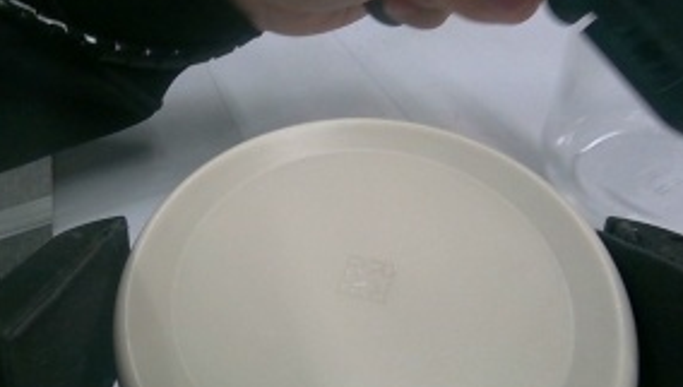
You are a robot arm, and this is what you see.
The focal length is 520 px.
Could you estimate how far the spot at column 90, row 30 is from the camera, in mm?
208
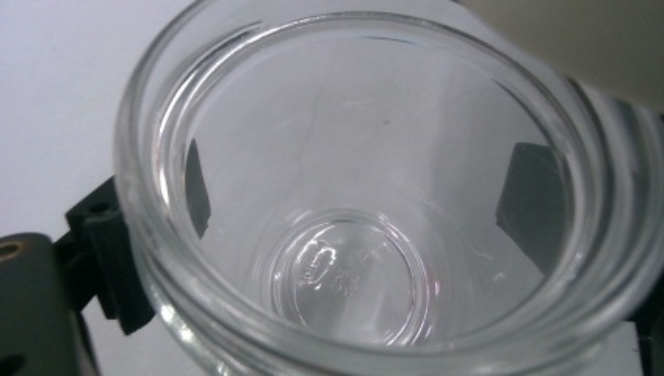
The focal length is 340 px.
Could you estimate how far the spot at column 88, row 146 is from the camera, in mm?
213
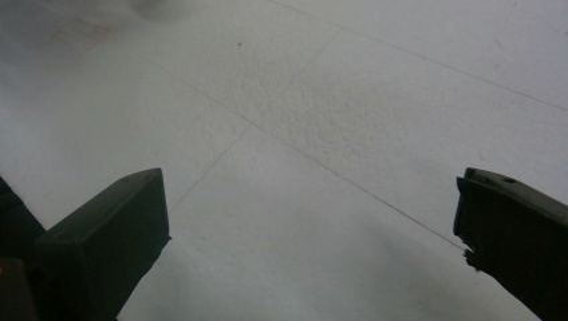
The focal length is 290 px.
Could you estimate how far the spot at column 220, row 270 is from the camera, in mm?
133
